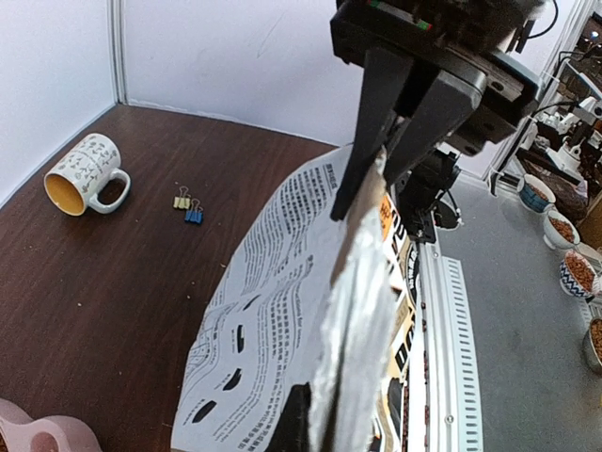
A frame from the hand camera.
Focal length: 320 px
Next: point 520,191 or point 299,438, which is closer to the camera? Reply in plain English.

Point 299,438, it seems.

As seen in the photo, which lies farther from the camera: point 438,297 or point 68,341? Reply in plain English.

Point 438,297 is the more distant one.

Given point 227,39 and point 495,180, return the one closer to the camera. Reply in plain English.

Point 227,39 is closer.

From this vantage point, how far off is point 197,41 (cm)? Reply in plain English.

Close to 60.8 centimetres.

